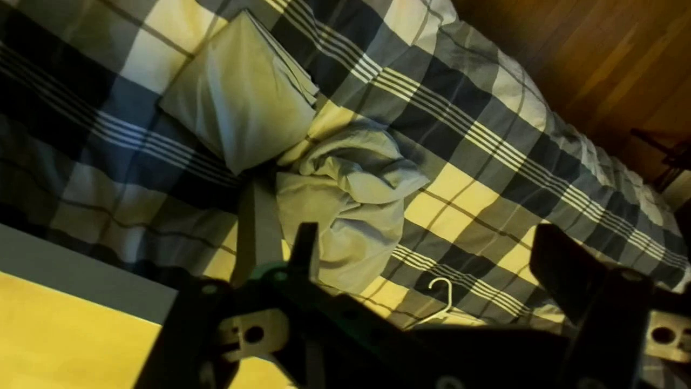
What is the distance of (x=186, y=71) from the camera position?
0.600 m

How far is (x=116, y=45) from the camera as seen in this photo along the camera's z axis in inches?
21.44

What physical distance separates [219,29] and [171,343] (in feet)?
1.957

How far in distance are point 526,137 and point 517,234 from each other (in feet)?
0.816

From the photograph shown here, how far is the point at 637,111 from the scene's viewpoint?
1.488m

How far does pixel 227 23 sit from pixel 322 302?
1.955ft

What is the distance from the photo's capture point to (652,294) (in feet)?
0.358

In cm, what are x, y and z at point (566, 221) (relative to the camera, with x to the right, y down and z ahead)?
(51.0, 6.0, 93.0)

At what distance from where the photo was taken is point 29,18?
1.712ft

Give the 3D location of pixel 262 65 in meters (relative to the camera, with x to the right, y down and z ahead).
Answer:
(-0.135, -0.202, 0.613)

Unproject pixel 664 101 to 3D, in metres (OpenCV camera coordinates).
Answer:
(1.186, -0.356, 1.488)

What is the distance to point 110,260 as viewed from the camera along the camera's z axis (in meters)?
0.723

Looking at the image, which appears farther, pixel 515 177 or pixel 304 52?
pixel 515 177

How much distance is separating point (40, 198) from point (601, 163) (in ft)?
3.820

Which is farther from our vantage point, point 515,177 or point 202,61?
point 515,177

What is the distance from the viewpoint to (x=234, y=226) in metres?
0.766

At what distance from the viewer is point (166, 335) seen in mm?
91

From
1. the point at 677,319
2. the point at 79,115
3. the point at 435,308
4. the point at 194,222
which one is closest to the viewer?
the point at 677,319

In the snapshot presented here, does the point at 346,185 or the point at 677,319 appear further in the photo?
the point at 346,185

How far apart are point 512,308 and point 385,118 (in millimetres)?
657

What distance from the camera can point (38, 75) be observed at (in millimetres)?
543

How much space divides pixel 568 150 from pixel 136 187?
0.869 m

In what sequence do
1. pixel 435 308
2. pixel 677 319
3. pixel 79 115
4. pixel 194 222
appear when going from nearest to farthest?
pixel 677 319
pixel 79 115
pixel 194 222
pixel 435 308
